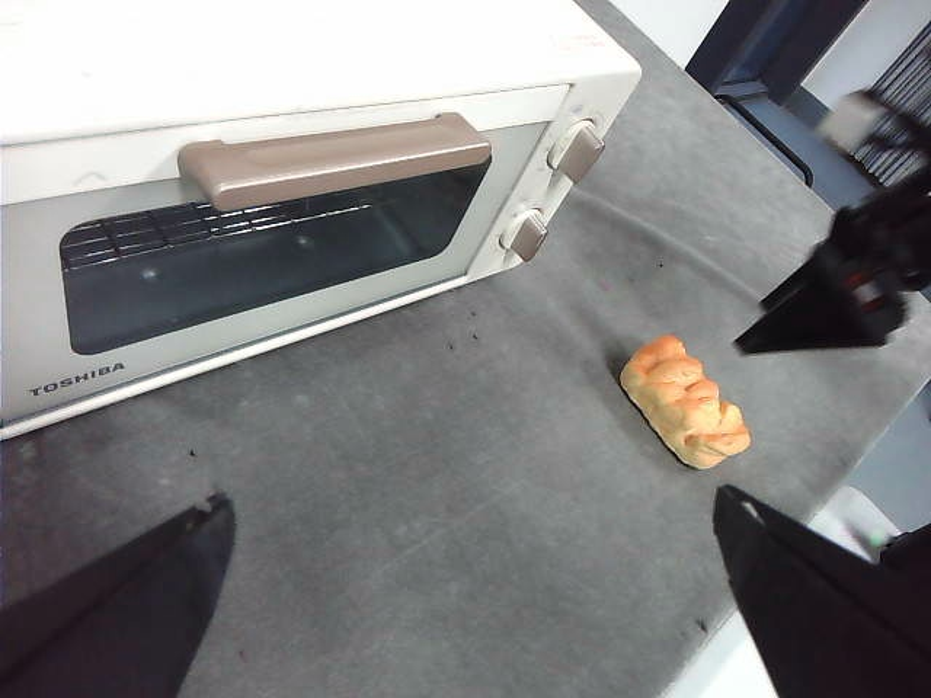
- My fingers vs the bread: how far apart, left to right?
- 16.4 cm right
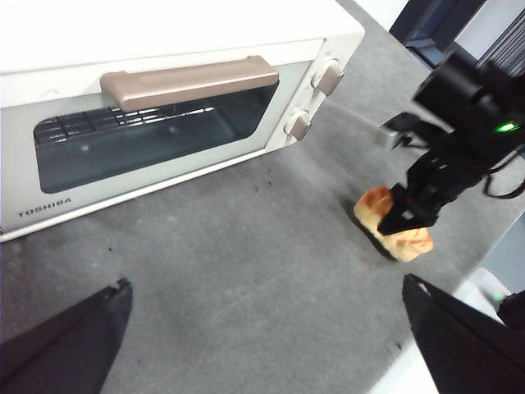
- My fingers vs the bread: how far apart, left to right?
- 17.3 cm right
